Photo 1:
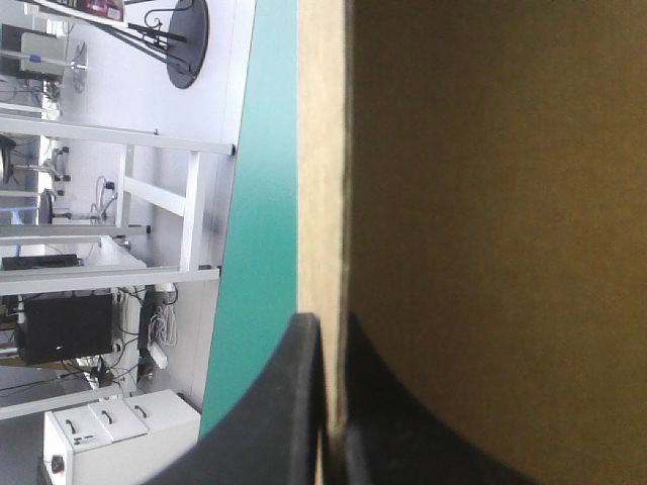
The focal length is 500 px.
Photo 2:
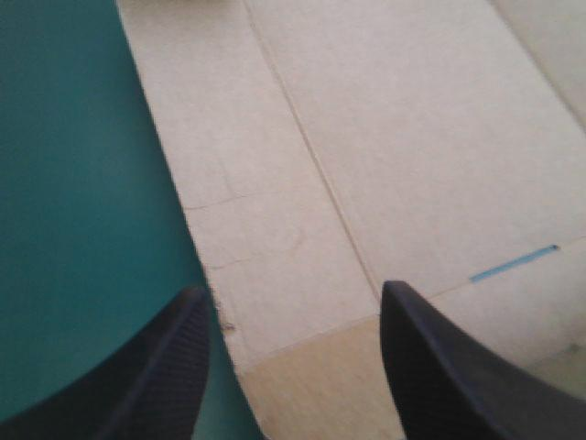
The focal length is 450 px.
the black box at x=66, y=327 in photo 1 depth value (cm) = 235
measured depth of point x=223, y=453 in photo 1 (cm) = 7
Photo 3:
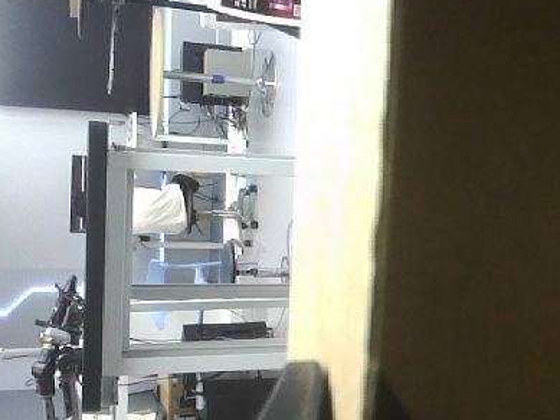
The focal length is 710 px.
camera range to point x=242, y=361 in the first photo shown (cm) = 53
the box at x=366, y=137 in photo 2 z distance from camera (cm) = 33
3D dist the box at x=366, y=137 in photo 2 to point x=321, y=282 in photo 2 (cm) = 11
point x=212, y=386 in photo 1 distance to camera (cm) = 58
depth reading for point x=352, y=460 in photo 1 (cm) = 6
